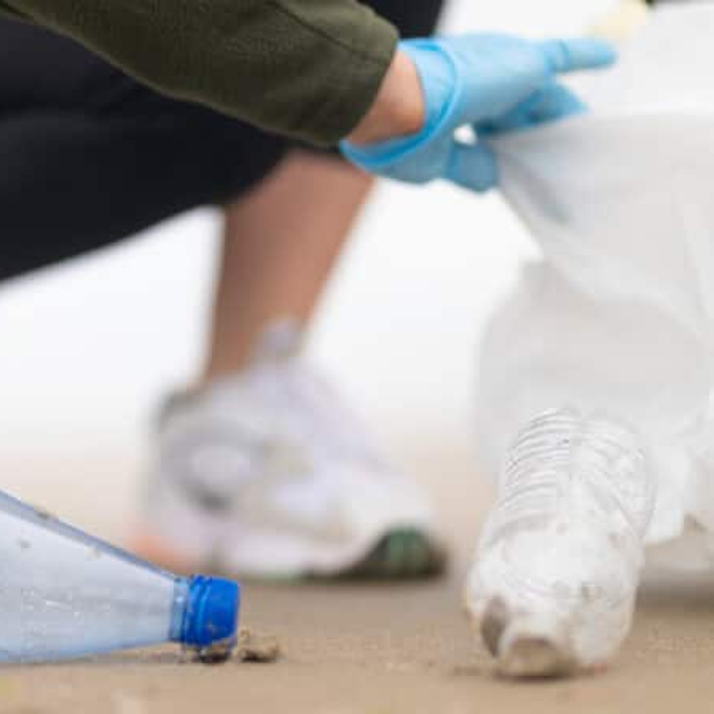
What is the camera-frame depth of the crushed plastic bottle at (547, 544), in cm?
264.6
